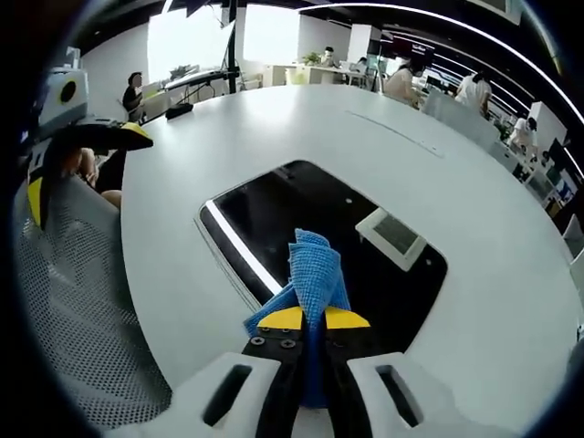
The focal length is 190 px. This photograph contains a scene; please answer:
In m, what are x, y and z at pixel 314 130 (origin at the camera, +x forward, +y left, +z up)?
(0.352, -0.022, 0.183)

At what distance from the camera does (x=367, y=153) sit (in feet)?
0.985

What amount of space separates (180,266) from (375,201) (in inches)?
8.62

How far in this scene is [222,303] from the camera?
129 mm

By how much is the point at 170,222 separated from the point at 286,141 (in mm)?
222

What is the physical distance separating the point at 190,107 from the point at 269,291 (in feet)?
2.067

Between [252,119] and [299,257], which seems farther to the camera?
[252,119]

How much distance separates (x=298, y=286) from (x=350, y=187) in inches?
6.09

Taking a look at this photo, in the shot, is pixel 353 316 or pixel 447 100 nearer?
pixel 353 316

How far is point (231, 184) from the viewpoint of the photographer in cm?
22.0

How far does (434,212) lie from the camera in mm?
216

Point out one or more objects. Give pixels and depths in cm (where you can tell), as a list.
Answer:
- white table [474,182]
- blue cleaning cloth [315,269]: 10.9 cm
- dark rectangular mirror [301,204]
- grey mesh chair [81,310]

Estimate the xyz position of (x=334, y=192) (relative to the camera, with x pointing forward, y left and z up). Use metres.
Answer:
(0.214, -0.035, 0.033)

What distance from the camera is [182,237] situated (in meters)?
0.164

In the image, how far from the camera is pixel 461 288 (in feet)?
0.464

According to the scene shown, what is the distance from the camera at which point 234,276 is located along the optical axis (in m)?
0.141

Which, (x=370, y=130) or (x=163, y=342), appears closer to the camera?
(x=163, y=342)

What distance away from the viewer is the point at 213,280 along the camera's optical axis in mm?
140
